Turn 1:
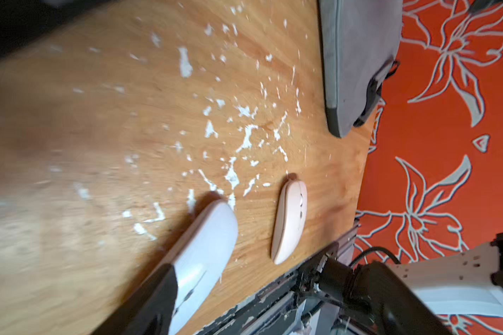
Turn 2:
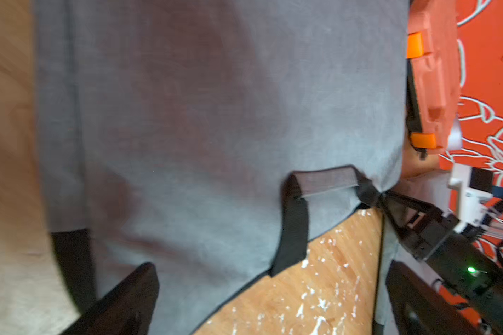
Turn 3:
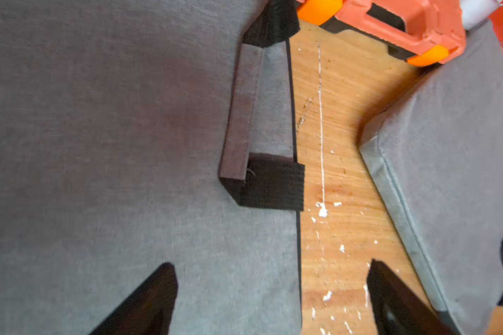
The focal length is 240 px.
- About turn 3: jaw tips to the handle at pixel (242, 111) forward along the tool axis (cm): 11
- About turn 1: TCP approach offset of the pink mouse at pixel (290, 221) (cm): 17
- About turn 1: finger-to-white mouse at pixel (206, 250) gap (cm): 12
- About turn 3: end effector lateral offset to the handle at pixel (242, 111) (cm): left by 2
